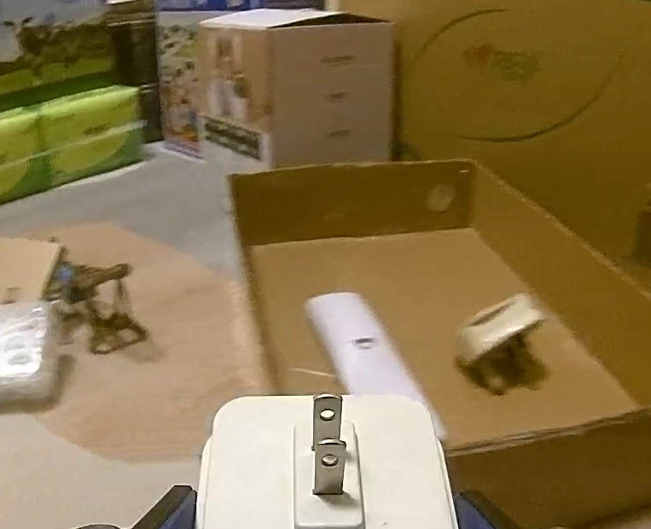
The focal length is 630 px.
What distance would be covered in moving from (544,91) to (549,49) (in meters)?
0.03

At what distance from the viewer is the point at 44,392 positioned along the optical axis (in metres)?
0.34

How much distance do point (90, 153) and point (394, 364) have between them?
520mm

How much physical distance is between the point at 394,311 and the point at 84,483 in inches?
9.19

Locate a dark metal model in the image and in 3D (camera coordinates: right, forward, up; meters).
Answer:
[99, 305], at (-0.153, 0.413, -0.025)

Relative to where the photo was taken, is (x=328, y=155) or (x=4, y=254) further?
(x=328, y=155)

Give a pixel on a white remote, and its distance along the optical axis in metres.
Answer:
(363,340), 0.367 metres

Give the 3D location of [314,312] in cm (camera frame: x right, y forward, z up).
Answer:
(-0.7, 40.2, -3.0)

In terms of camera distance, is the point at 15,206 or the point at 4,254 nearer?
the point at 4,254

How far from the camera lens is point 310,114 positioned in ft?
1.72

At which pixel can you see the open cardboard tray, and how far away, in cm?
(508, 442), 22.0 cm

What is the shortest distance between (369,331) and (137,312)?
17.1cm

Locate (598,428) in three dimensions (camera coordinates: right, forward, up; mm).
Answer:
(107, 226, -61)

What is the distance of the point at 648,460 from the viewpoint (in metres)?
0.24

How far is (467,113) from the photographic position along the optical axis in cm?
52.5

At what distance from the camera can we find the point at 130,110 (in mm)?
739

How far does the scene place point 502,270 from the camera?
48.7cm

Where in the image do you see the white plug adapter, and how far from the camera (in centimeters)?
(325,510), 11.1 centimeters

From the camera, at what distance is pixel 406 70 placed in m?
0.56

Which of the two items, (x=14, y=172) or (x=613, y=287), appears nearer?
(x=613, y=287)

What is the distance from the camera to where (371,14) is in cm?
57.1

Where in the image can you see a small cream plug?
(500, 327)
